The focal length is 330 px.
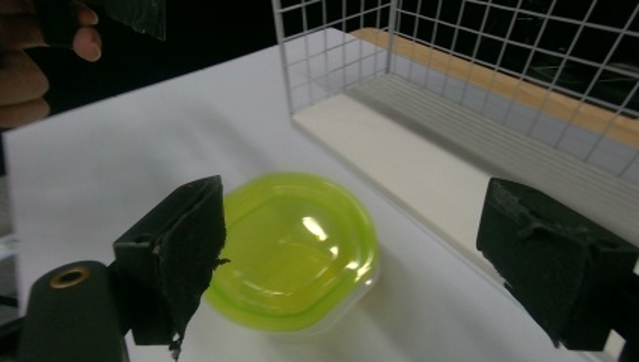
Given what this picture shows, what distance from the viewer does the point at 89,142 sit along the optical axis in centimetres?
37.2

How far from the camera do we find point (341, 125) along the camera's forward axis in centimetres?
34.6

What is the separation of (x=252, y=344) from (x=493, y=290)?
0.16m

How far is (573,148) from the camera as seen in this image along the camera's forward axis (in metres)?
0.30

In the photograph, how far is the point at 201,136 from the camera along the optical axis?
0.37 metres

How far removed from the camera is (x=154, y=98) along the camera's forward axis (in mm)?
438

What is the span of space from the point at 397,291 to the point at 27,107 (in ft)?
0.81

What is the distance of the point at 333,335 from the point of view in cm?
20.7

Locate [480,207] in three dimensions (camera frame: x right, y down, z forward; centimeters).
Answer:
(12.7, 2.1, 25.7)

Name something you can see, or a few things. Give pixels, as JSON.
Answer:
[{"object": "container", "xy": [291, 249]}]

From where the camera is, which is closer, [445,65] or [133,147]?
[133,147]

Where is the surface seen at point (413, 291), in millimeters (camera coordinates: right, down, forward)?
(65, 77, 225)

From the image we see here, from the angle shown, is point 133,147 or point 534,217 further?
point 133,147

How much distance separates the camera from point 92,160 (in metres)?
0.35

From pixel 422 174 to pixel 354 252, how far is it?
0.14 meters

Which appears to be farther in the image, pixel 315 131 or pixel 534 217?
pixel 315 131

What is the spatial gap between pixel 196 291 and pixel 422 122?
1.024 feet

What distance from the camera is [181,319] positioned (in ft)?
0.22
